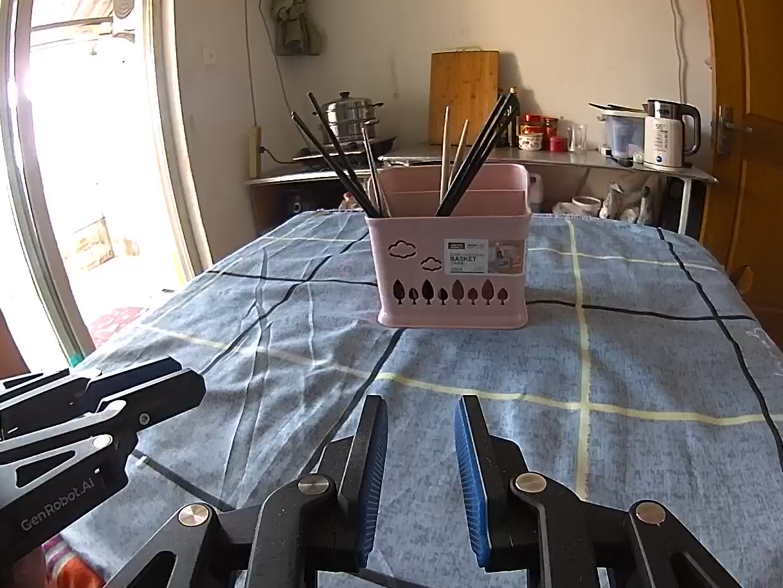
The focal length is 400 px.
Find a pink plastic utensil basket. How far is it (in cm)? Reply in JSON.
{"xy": [454, 270], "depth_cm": 35.8}
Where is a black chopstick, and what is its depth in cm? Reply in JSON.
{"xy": [361, 197], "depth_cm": 34.1}
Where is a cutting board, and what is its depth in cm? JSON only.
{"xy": [465, 78], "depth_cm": 150.9}
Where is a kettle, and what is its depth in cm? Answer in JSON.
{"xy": [668, 151], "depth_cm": 103.3}
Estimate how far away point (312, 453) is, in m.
0.253
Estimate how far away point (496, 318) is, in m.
0.377
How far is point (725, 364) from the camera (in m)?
0.275
